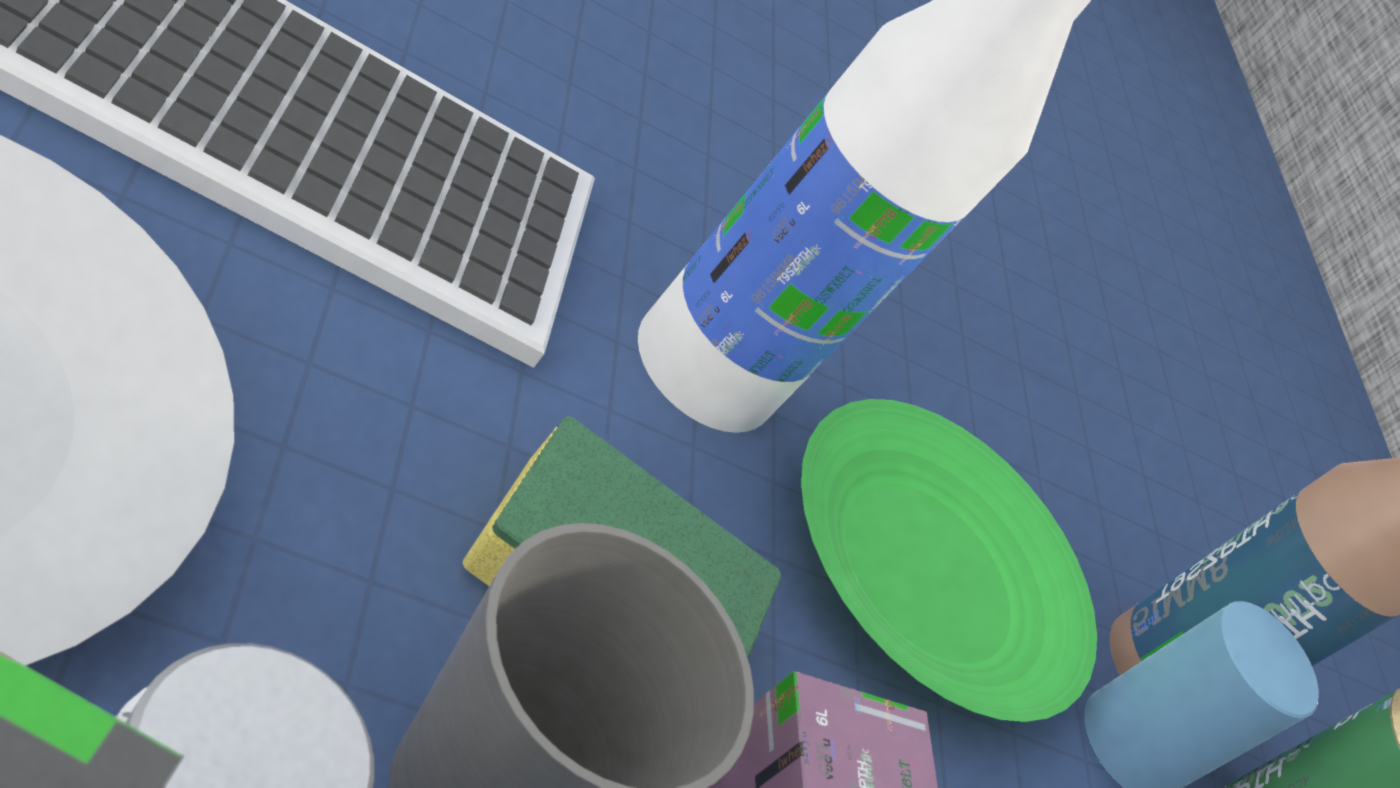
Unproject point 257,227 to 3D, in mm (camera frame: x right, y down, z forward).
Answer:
(-179, -67, 600)

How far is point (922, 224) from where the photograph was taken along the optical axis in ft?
1.94

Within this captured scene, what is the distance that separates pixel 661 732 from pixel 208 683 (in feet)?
0.54

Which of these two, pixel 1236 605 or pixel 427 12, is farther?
pixel 427 12

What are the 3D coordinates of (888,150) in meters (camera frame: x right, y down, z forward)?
(0.073, -0.094, 0.570)

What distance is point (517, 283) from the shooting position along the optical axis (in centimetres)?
64.2

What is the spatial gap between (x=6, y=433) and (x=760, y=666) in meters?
0.30

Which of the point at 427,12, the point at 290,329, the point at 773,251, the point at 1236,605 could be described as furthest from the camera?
the point at 427,12

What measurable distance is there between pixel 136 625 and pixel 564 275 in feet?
0.85

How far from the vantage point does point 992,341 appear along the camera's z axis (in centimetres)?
85.9

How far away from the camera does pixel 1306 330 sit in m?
1.12

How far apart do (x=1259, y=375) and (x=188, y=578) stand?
0.78 m

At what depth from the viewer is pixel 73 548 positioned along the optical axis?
18.18 inches

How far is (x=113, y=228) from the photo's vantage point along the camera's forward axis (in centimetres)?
53.3

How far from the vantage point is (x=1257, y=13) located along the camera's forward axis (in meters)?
1.42

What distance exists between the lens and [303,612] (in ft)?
1.66

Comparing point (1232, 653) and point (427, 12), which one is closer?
point (1232, 653)
